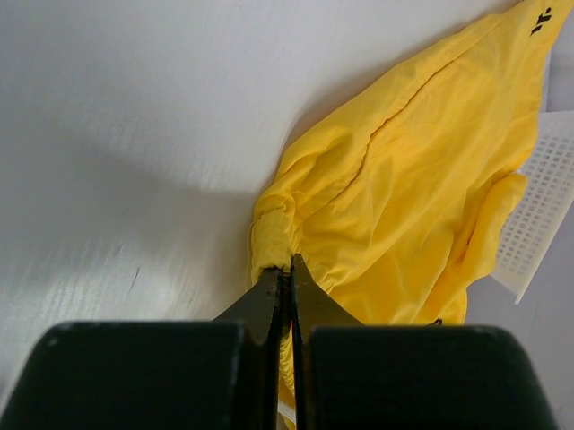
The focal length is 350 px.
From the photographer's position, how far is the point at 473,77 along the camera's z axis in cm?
26.8

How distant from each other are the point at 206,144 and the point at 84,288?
6.7 centimetres

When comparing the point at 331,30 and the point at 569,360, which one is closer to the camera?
the point at 331,30

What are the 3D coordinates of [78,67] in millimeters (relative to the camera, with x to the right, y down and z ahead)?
(-57, -40, 95)

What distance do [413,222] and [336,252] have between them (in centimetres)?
11.9

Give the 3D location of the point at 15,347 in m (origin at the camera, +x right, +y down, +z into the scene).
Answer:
(-0.085, 0.042, 0.108)

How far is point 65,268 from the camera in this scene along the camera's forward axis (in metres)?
0.11

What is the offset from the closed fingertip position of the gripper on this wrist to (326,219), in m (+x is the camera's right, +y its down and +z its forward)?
(0.024, -0.015, 0.041)

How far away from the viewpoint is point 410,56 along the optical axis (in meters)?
0.22

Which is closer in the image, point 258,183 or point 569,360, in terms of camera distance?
point 258,183

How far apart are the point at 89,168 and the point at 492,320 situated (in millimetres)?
880

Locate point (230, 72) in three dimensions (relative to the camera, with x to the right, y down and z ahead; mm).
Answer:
(-21, -54, 130)

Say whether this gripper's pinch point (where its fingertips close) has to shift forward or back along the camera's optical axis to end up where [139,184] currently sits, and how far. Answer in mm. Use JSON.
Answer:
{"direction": "back", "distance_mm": 29}

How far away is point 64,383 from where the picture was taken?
1.20 inches

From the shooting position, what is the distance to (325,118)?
0.18 m

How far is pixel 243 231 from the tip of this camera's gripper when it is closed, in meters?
0.03

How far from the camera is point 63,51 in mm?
91

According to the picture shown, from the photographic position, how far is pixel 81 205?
10.8 centimetres

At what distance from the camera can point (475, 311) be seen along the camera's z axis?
2.582 ft

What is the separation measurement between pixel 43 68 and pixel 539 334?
916mm

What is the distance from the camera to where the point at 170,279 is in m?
0.14

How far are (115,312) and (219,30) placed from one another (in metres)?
0.11

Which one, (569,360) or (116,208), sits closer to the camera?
(116,208)

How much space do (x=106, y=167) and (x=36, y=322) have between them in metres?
0.06

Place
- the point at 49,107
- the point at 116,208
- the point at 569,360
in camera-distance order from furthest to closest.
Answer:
the point at 569,360 → the point at 116,208 → the point at 49,107

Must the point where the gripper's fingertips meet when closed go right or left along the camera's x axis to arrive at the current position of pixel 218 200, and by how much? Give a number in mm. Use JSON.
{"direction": "left", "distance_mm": 27}

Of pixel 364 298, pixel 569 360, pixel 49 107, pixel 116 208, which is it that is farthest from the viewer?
pixel 569 360
